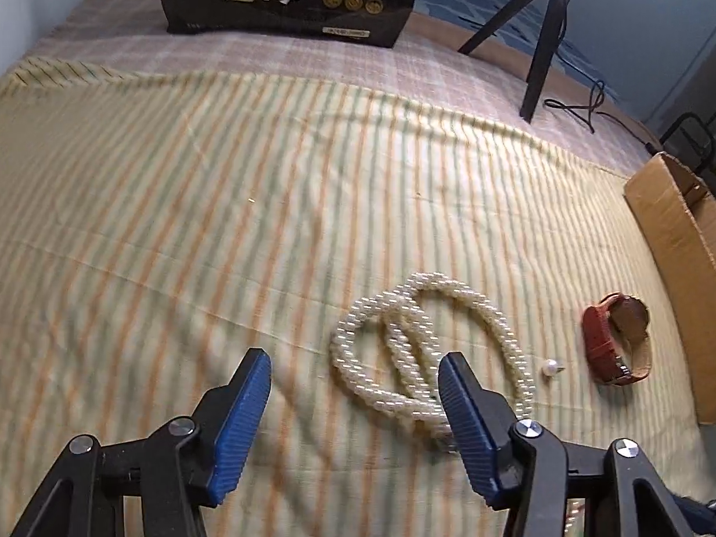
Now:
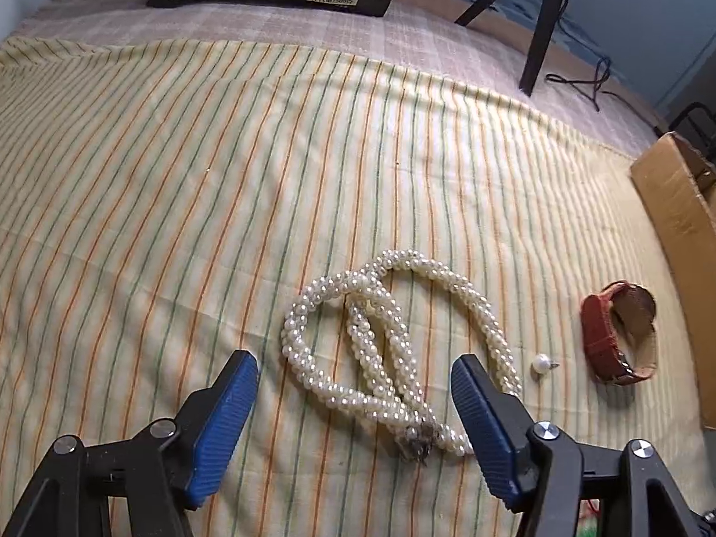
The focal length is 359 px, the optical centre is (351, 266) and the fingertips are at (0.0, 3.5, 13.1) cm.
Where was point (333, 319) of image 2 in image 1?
[373, 334]
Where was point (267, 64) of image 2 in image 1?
[294, 98]
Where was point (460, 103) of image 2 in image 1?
[469, 134]
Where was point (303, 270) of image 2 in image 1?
[346, 292]
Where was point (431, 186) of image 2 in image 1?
[448, 214]
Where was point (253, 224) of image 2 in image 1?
[298, 251]
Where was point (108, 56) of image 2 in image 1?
[138, 83]
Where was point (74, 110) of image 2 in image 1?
[110, 136]
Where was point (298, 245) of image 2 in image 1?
[340, 270]
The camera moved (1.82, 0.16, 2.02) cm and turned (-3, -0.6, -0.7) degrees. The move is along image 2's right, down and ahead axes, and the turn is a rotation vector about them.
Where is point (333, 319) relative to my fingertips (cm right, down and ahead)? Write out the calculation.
In image 1: (373, 334)
Lens distortion: small
Without the rotation = (373, 334) rotated by (3, 0.6, 0.7) degrees = (376, 315)
Parallax in x = 376 - 333 = 43 px
Pixels from centre = 376 - 351 = 25 px
Depth = (focal length × move right - pixels from centre × move ahead) / parallax = (359 × 1.82 - 25 × 2.02) / 43 = (653.38 - 50.5) / 43 = 602.88 / 43 = 14.0 cm
Right of the camera = (x - centre x) × depth / focal length = (333 - 351) × 14.0 / 359 = -0.7 cm
Down from the camera = (y - centre y) × depth / focal length = (319 - 266) × 14.0 / 359 = 2.1 cm
From the fingertips = (right, down, depth) - fingertips = (-0.7, 2.1, 14.0) - (0.0, 3.5, 13.1) = (-0.7, -1.4, 0.9) cm
Between the fingers? maybe
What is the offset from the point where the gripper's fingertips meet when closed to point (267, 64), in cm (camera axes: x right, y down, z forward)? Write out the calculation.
In image 1: (294, 98)
Lens distortion: too large to triangulate
Estimated depth ≈ 19.5 cm
Right of the camera ≈ -5.3 cm
Down from the camera ≈ -12.7 cm
From the fingertips = (right, down, depth) - fingertips = (-5.3, -12.7, 19.5) - (0.0, 3.5, 13.1) = (-5.3, -16.2, 6.4) cm
Between the fingers? no
